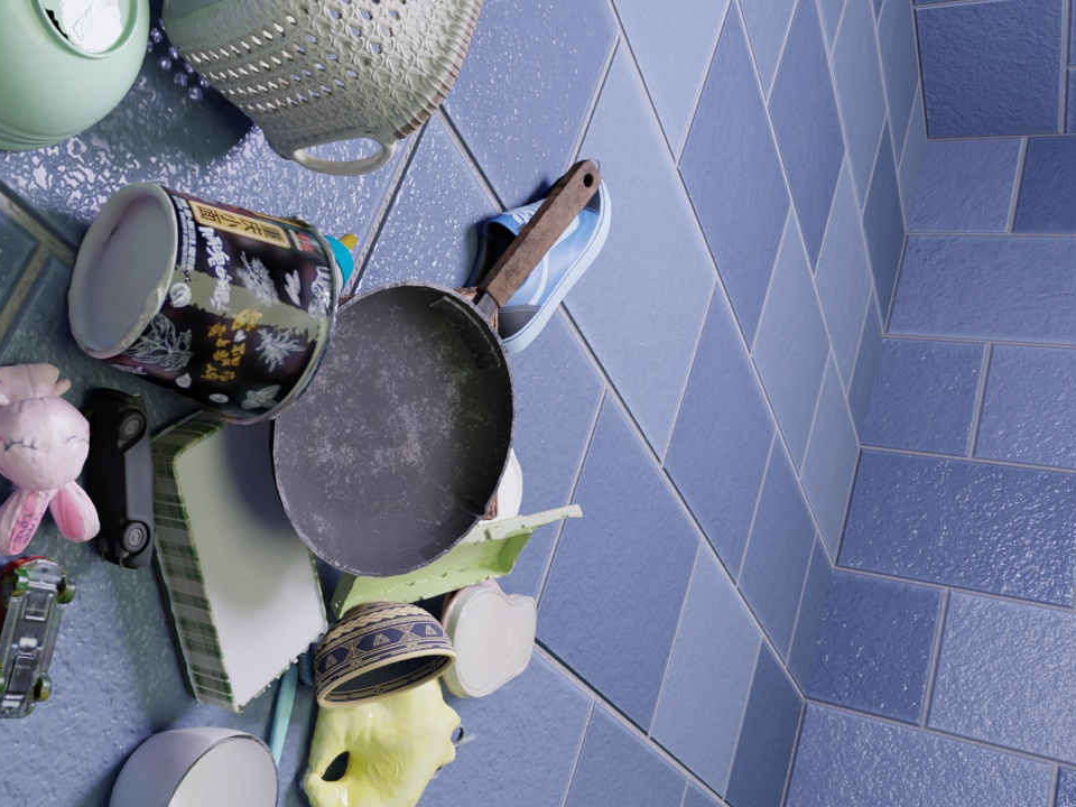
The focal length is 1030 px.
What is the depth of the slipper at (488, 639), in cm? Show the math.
Edges: (488, 580), (488, 695)
Physical size across the line of sight ~ 11.3 cm
Size in the image = 695 - 580 = 115 px
Depth = focal length * physical size / size in the image = 1030 * 11.3 / 115 = 101.2 cm
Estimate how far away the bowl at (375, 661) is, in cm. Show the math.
Edges: (313, 681), (449, 637)
Physical size across the line of sight ~ 11.3 cm
Size in the image = sqrt((449 - 313)**2 + (681 - 637)**2) = 143 px
Depth = focal length * physical size / size in the image = 1030 * 11.3 / 143 = 81.4 cm
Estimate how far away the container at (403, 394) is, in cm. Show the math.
Edges: (418, 283), (419, 522)
Physical size across the line of sight ~ 18.8 cm
Size in the image = sqrt((419 - 418)**2 + (522 - 283)**2) = 239 px
Depth = focal length * physical size / size in the image = 1030 * 18.8 / 239 = 81.0 cm
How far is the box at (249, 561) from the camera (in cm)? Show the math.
Edges: (191, 414), (261, 693)
Physical size across the line of sight ~ 20.1 cm
Size in the image = sqrt((261 - 191)**2 + (693 - 414)**2) = 288 px
Depth = focal length * physical size / size in the image = 1030 * 20.1 / 288 = 71.9 cm
